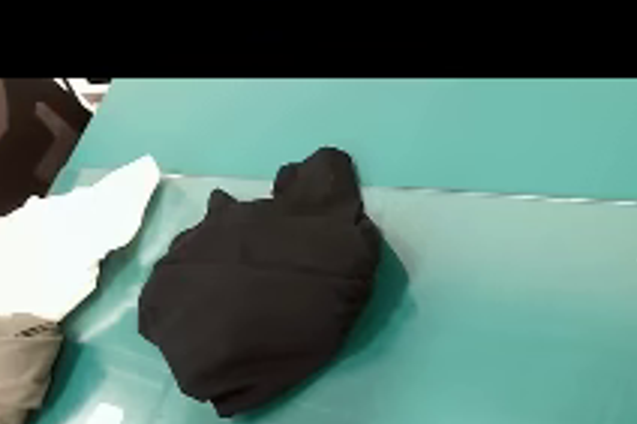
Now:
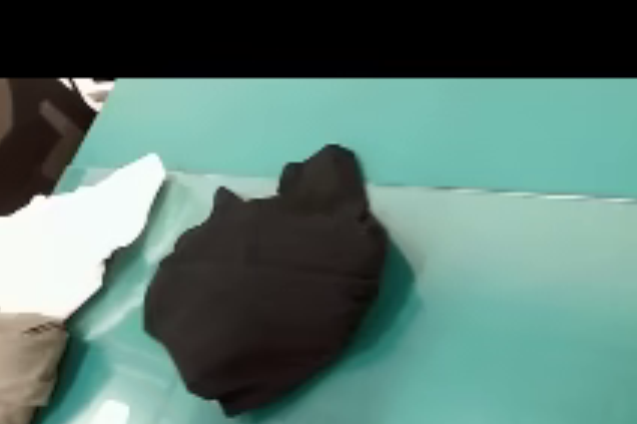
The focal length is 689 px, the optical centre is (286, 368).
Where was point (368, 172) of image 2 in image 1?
[362, 175]
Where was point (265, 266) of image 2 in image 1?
[260, 267]
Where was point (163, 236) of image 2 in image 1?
[157, 238]
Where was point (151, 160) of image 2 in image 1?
[147, 161]
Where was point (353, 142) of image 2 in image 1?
[349, 145]
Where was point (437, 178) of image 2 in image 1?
[431, 180]
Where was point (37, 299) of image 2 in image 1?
[31, 301]
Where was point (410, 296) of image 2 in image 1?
[404, 296]
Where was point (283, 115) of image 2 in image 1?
[278, 117]
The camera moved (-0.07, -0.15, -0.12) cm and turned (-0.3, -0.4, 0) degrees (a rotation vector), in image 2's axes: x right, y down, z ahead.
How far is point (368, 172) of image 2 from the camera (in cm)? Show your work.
In image 1: (362, 175)
Lens distortion: small
Without the rotation = (362, 175) rotated by (0.3, 0.4, 0) degrees = (367, 171)
Shift in x = 367 - 368 = -1 px, too small to triangulate
Depth ≈ 68.9 cm
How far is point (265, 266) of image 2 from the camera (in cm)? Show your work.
In image 1: (260, 267)
Lens distortion: small
Without the rotation = (260, 267) rotated by (0.3, 0.4, 0) degrees = (265, 263)
Shift in y = 263 - 266 = -3 px, too small to triangulate
Depth ≈ 61.1 cm
